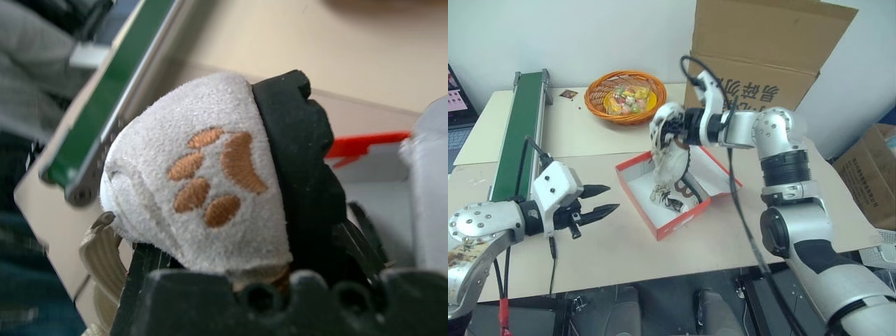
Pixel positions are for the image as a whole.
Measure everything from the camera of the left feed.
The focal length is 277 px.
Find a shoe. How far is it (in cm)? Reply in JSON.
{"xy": [203, 210], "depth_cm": 6.1}
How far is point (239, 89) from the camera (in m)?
0.071
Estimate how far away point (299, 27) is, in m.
0.341
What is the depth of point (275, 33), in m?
0.357
